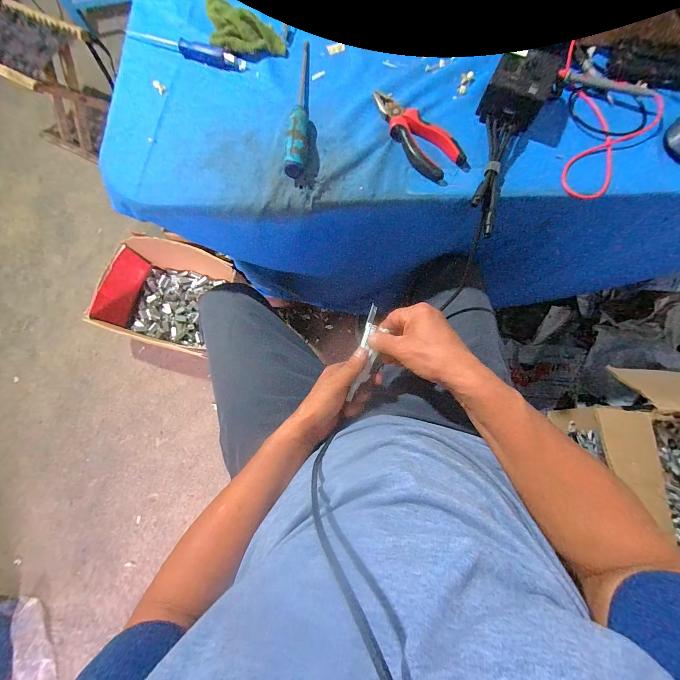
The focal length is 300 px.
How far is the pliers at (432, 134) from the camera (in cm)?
40.1
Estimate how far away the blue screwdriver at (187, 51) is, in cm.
45.0
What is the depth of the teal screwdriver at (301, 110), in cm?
41.5
